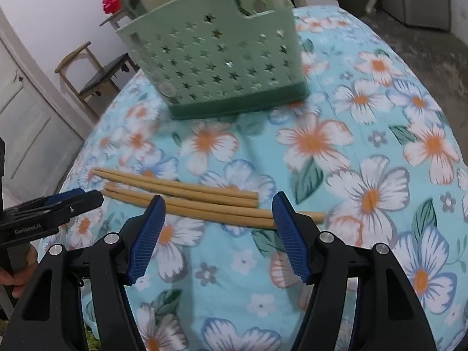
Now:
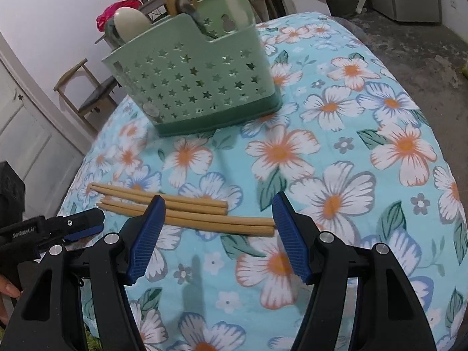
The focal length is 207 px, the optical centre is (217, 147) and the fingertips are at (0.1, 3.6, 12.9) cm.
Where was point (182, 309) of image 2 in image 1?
[207, 314]
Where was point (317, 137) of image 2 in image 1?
[350, 129]
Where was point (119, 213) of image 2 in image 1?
[127, 202]
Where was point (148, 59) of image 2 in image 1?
[172, 31]
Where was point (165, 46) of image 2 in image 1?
[194, 18]
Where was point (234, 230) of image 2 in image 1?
[266, 224]
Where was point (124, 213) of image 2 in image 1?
[133, 202]
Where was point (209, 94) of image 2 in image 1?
[236, 74]
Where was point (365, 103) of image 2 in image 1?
[394, 99]
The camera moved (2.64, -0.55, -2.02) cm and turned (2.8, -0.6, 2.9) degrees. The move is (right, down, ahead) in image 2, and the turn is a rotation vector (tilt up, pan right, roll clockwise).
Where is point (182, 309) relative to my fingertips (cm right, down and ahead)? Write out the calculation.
Same point in image 1: (207, 314)
Lens distortion: too large to triangulate
Depth by eye ≈ 12.1 cm
Right of the camera ≈ -2.6 cm
Down from the camera ≈ 12.5 cm
Offset = (right, down, depth) - fingertips = (-2.6, 12.5, 12.1) - (0.1, 3.6, 12.9) = (-2.7, 8.9, -0.8) cm
Between the fingers? no
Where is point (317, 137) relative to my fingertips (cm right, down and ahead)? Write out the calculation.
Same point in image 1: (350, 129)
Lens distortion: too large to triangulate
Depth by eye ≈ 17.3 cm
Right of the camera ≈ 9.2 cm
Down from the camera ≈ -0.9 cm
Offset = (right, down, depth) - fingertips = (9.2, -0.9, 17.3) - (0.1, 3.6, 12.9) = (9.1, -4.5, 4.4) cm
Between the fingers? no
